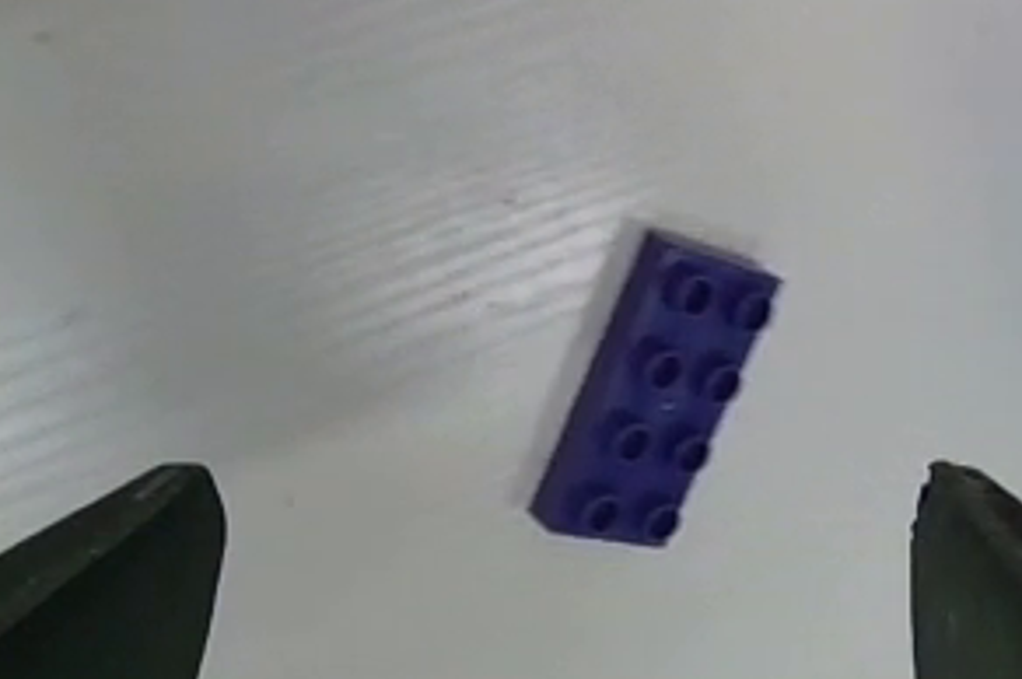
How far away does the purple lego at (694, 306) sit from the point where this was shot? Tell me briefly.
The purple lego at (694, 306) sits 26.9 centimetres from the camera.

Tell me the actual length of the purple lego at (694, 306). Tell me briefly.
The real-world length of the purple lego at (694, 306) comes to approximately 6.2 centimetres.

